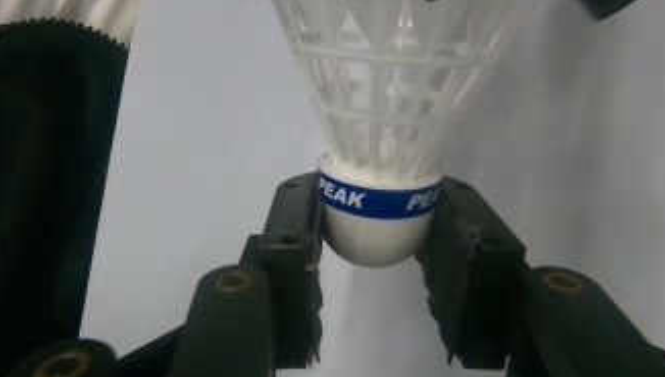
**Between the spot at column 9, row 176 and the spot at column 60, row 212, what's the distance in inches?**
Approximately 1 inch.

**Depth to the spot at column 60, row 212, please. Give it in inches.**
Depth: 7 inches.

**I want to know how far the spot at column 239, row 141 is from the camera. Give it in inches.**
It's 7 inches away.

